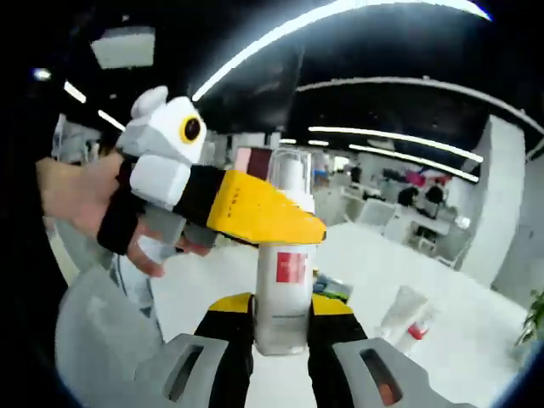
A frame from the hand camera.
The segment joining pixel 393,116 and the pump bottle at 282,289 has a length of 427 cm.
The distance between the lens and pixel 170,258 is 47 cm.
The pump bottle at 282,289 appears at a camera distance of 8 cm.
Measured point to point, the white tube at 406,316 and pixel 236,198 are 32 cm apart.
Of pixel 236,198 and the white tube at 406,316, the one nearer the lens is pixel 236,198.
